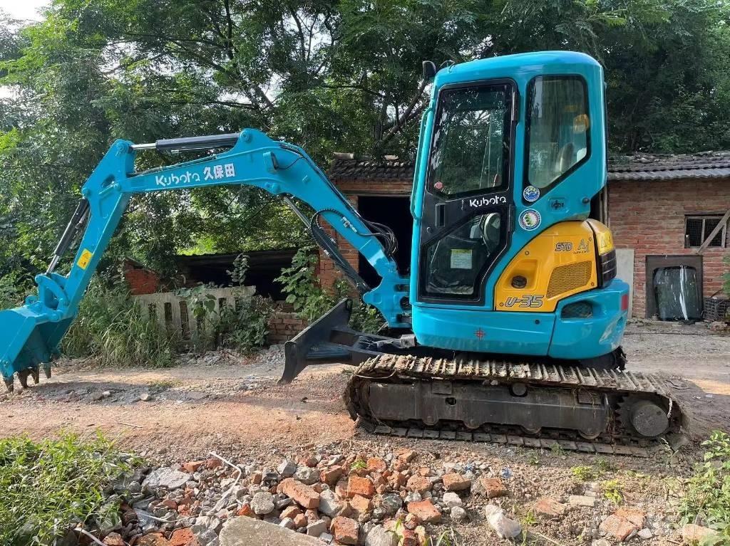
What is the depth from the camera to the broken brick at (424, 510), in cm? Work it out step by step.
Opposite edges: (411, 501), (437, 522)
Physical size across the view ≈ 19.0 cm
Size in the image = sqrt((437 - 411)^2 + (522 - 501)^2) = 33 px
Focal length ≈ 510 px
Distance = focal length * physical size / size in the image = 510 * 19.0 / 33 = 293.6 cm
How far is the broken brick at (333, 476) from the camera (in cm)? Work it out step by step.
Opposite edges: (320, 474), (343, 473)
Physical size across the view ≈ 15.1 cm
Size in the image = sqrt((343 - 320)^2 + (474 - 473)^2) = 23 px
Distance = focal length * physical size / size in the image = 510 * 15.1 / 23 = 334.8 cm
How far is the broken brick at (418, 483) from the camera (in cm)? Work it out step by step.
Opposite edges: (407, 481), (431, 487)
Physical size across the view ≈ 15.3 cm
Size in the image = sqrt((431 - 407)^2 + (487 - 481)^2) = 25 px
Distance = focal length * physical size / size in the image = 510 * 15.3 / 25 = 312.1 cm
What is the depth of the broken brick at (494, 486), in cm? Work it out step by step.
Opposite edges: (482, 488), (506, 488)
Physical size across the view ≈ 14.8 cm
Size in the image = 506 - 482 = 24 px
Distance = focal length * physical size / size in the image = 510 * 14.8 / 24 = 314.5 cm
